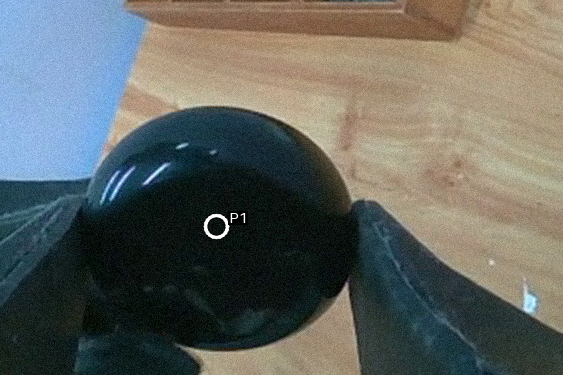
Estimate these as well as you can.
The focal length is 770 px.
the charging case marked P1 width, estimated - 4.8 cm
